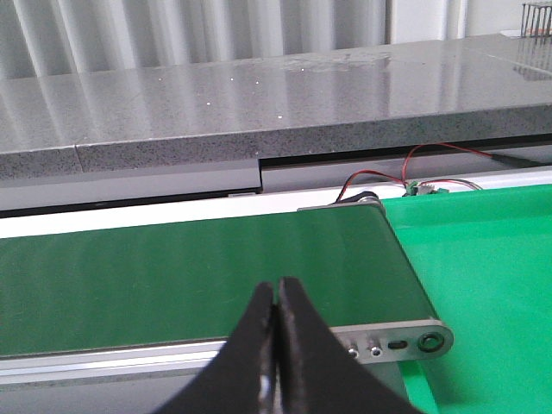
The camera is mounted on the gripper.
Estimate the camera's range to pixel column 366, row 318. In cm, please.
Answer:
25.4 cm
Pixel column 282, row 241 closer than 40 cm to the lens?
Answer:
yes
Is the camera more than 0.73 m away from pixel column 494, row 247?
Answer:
no
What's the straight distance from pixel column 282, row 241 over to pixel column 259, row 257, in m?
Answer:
0.025 m
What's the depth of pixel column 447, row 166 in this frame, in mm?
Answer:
546 mm
